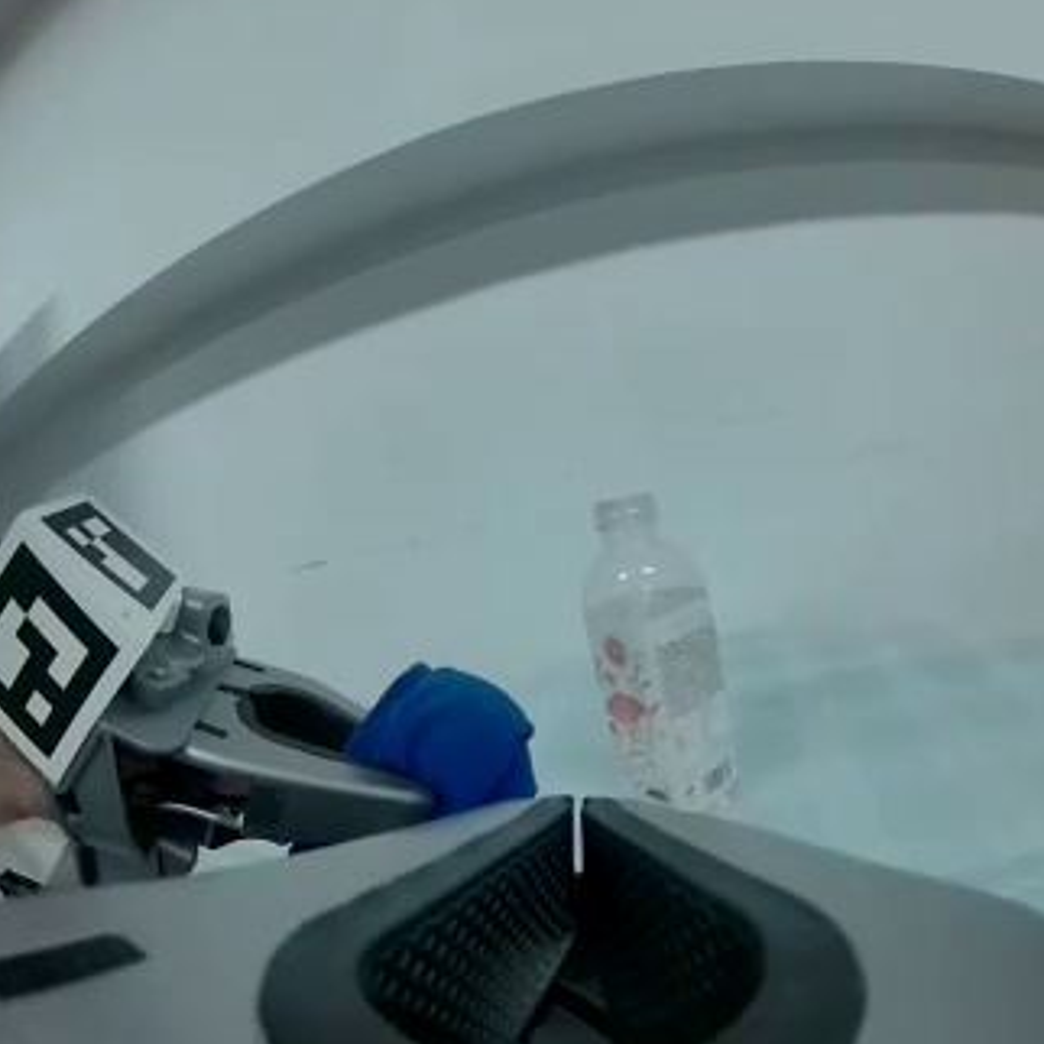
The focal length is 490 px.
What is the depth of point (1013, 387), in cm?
60.4
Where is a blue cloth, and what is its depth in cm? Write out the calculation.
Pixel: (439, 727)
Edge pixels: (430, 786), (492, 688)
Apparent span = √((492 − 430)² + (786 − 688)²) = 116 px
Physical span ≈ 4.9 cm
Depth = focal length × physical span ÷ apparent span = 490 × 4.9 ÷ 116 = 20.7 cm
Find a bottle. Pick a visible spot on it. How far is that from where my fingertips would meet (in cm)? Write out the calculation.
Where the fingertips would meet: pixel (556, 777), depth ≈ 10.7 cm
Bottle: pixel (646, 594), depth ≈ 29.3 cm
Ahead = object depth − fingertip depth = 29.3 − 10.7 = 18.6 cm
Right of the fingertips ≈ 4.3 cm
Down from the fingertips ≈ -2.4 cm
Straight-line distance = √(ahead² + right² + down²) = √(18.6² + 4.3² + (-2.4)²) = 19.2 cm
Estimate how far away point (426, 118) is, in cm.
48.1
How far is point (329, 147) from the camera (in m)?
0.50
